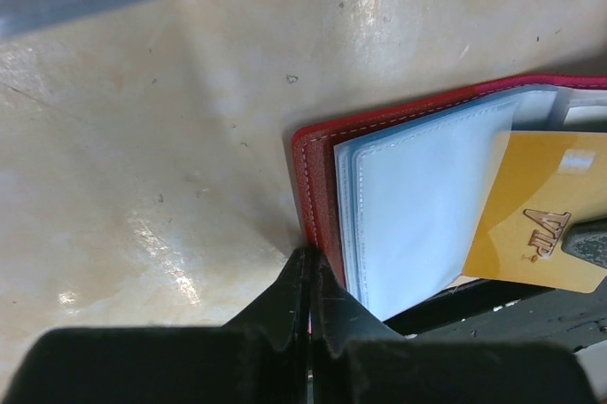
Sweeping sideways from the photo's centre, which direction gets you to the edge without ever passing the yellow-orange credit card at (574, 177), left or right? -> left
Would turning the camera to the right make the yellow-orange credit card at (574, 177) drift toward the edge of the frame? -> no
